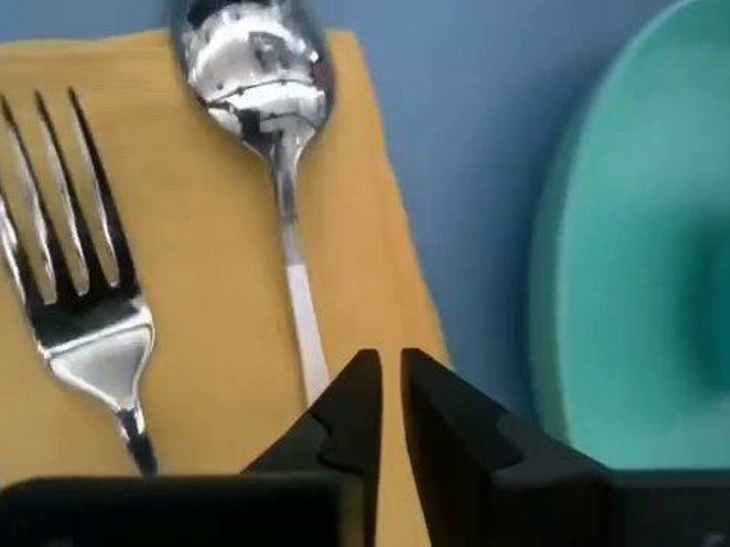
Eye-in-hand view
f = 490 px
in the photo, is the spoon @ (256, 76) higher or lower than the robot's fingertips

Higher.

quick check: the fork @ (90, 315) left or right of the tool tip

Left.

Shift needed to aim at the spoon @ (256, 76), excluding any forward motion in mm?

Left by 33mm, up by 62mm.

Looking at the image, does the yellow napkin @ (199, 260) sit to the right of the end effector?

No.

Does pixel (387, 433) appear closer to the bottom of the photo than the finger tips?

Yes.

